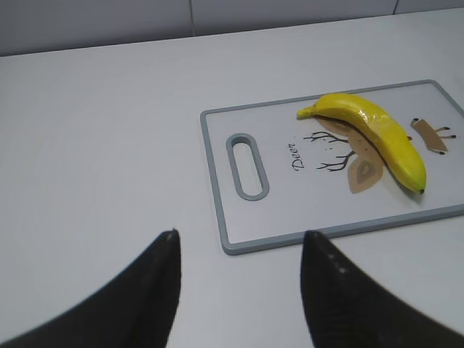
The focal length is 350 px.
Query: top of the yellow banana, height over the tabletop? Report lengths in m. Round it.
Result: 0.04
